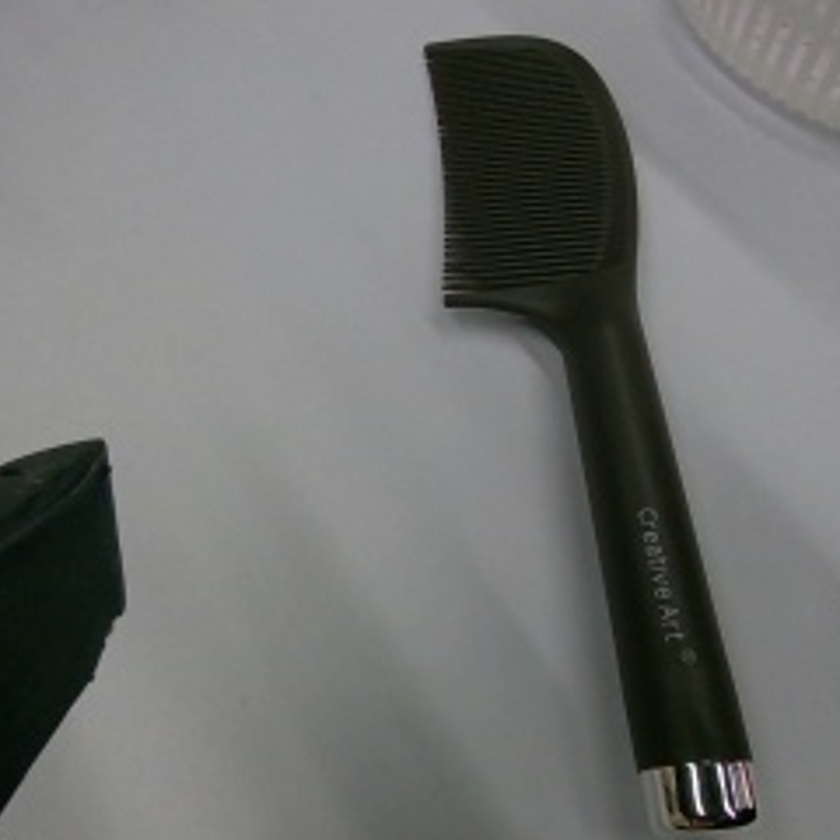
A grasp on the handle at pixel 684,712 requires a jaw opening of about 17 millimetres.
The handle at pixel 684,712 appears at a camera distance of 122 millimetres.
